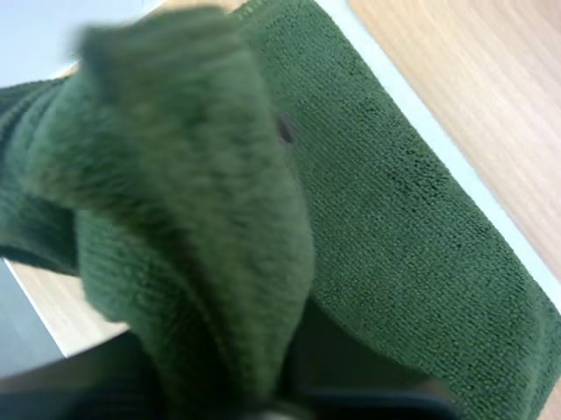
what depth is the fuzzy green looped-cloth towel located at [413, 254] at Answer: 17.1 cm
Can you estimate how far the surface at [492, 381] is from the fuzzy green looped-cloth towel located at [413, 254]? Answer: 7.2 cm
Compute the depth of the surface at [485, 55] in camera coordinates. Answer: 17.6 cm
What is the depth value of the surface at [452, 284]? Answer: 16.9 cm
Give me the direct distance from the surface at [306, 355] to the surface at [344, 237]. Answer: 11.3 cm
